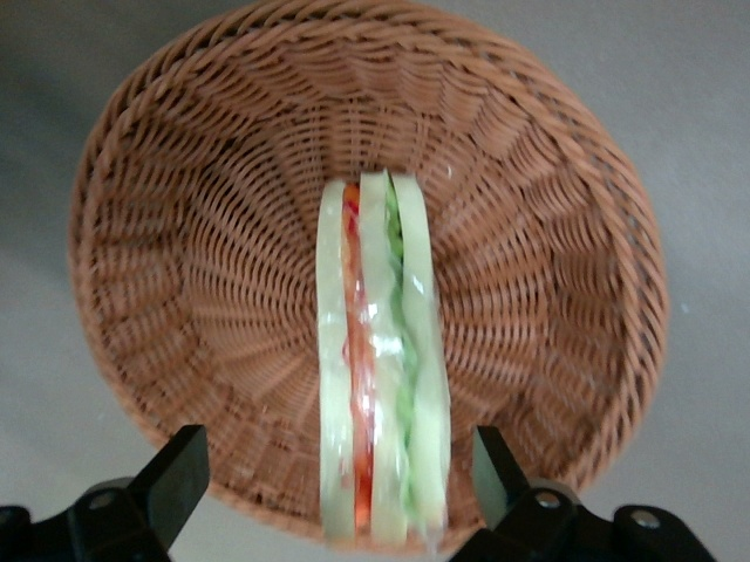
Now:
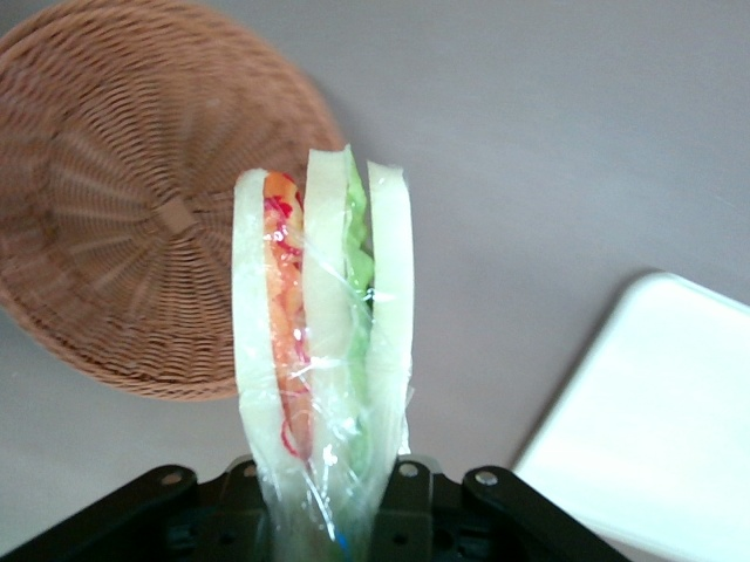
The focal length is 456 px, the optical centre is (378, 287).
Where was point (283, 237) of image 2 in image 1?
moved
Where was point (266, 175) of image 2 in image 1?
moved
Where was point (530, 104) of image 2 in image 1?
out of view
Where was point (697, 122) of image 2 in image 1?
out of view
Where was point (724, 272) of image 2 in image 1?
out of view
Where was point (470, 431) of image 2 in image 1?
out of view
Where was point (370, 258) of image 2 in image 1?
moved
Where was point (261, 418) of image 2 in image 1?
moved
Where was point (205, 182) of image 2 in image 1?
hidden
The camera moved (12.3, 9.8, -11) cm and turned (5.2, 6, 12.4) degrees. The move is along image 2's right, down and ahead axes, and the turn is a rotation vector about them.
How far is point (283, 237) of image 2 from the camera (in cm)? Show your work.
Same point in image 1: it moved, so can't triangulate
Estimated depth ≈ 11.1 cm
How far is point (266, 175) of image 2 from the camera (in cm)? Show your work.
Same point in image 1: it moved, so can't triangulate
Estimated depth ≈ 11.5 cm
